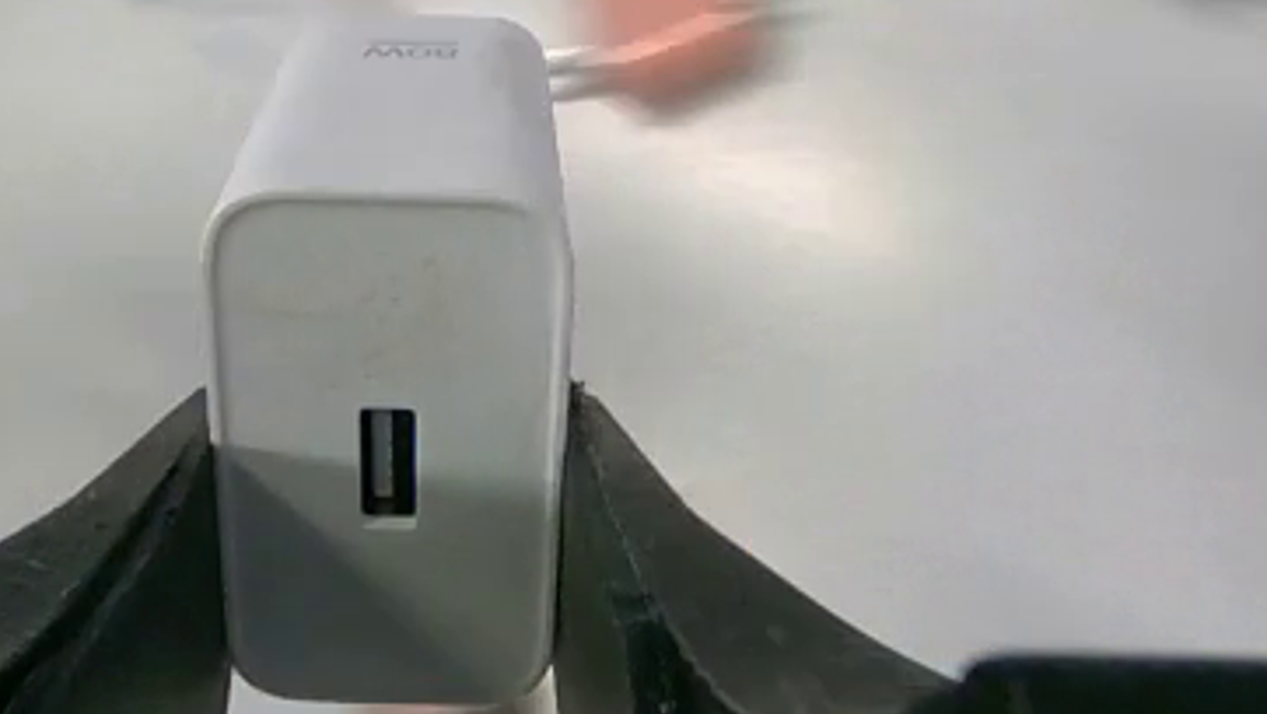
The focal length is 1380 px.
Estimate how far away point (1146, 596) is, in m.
0.353
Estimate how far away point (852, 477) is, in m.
0.388
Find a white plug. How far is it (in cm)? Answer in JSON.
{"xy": [390, 253], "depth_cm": 11.4}
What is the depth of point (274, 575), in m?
0.126
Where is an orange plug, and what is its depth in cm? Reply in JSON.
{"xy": [677, 12], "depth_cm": 40.4}
